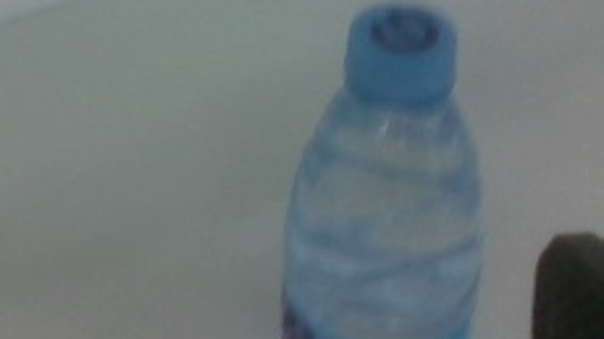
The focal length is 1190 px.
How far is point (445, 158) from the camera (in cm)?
35.1
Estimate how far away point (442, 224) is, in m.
0.357
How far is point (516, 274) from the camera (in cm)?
47.7
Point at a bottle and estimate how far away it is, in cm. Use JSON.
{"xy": [387, 193], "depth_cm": 34.3}
